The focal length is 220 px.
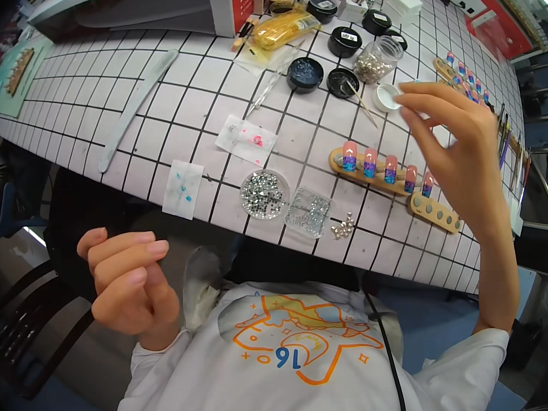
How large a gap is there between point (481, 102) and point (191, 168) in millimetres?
431

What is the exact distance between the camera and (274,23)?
19.4cm

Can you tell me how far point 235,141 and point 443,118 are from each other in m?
0.191

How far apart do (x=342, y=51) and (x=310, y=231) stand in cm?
22.5

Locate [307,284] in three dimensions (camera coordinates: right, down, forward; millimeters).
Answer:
(72, 172, 462)

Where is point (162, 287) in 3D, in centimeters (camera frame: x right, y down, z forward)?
(-7.1, 5.0, 12.1)

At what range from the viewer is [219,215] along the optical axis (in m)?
0.230

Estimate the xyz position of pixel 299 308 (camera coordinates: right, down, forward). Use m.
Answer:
(0.038, 0.162, 0.323)

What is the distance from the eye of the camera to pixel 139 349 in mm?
251

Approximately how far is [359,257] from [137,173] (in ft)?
0.906

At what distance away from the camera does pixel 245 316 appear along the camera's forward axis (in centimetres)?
30.0

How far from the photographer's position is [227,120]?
0.221 metres

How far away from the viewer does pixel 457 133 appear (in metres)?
0.100

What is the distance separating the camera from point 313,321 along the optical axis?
1.027 feet

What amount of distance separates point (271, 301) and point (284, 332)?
7.0cm

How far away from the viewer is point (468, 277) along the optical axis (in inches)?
10.58

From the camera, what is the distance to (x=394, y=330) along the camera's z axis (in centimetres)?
42.7
